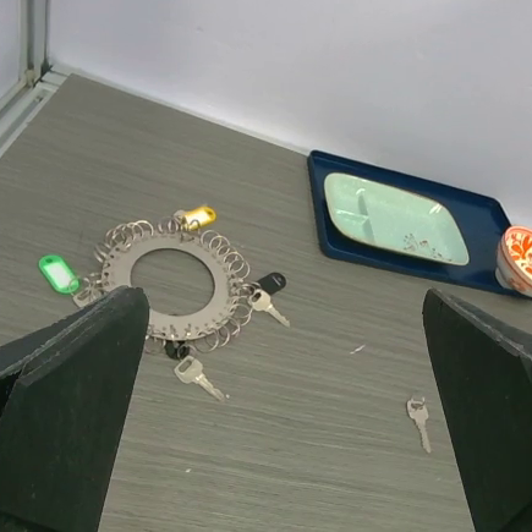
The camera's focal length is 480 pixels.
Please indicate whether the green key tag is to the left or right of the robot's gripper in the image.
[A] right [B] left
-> B
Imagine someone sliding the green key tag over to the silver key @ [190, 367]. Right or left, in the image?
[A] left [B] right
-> B
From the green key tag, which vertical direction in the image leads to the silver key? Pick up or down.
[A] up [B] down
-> B
